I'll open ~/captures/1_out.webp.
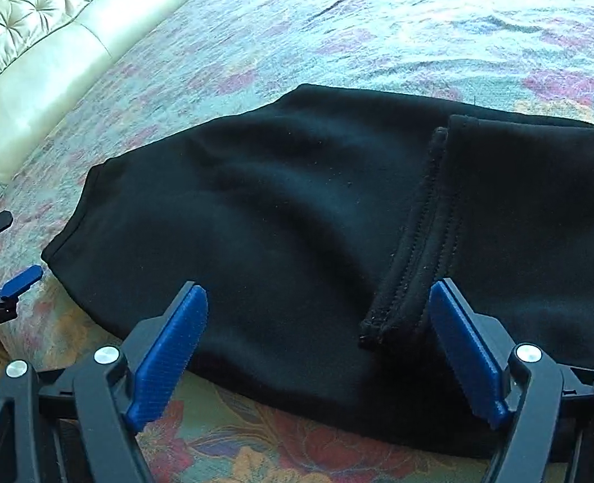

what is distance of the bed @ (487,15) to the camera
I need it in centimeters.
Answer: 29.1 cm
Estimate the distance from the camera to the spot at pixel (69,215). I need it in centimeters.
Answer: 43.3 cm
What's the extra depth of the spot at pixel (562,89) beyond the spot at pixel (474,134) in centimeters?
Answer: 2.6 cm
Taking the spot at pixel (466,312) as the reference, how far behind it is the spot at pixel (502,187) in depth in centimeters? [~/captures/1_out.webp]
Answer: 5.5 cm
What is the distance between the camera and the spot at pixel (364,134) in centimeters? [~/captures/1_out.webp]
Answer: 22.9 cm
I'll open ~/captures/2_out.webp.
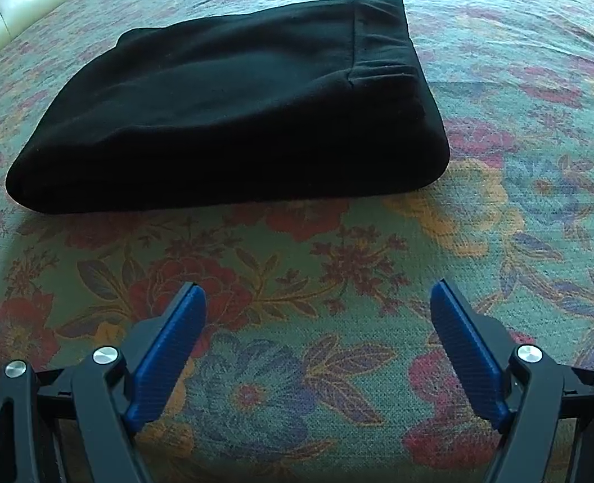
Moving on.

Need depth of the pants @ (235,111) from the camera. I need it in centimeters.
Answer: 16.0 cm
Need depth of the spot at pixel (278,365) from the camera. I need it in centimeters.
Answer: 13.8 cm
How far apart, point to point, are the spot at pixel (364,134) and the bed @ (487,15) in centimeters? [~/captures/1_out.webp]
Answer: 25.8 cm
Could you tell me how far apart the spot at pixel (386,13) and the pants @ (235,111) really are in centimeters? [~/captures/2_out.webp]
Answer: 14.9 cm
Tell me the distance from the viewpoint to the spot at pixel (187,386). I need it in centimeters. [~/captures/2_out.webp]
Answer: 13.6 cm
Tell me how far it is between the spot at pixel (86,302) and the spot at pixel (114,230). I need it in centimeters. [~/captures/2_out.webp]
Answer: 4.9 cm
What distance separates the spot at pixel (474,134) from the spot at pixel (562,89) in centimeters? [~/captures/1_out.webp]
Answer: 12.2 cm
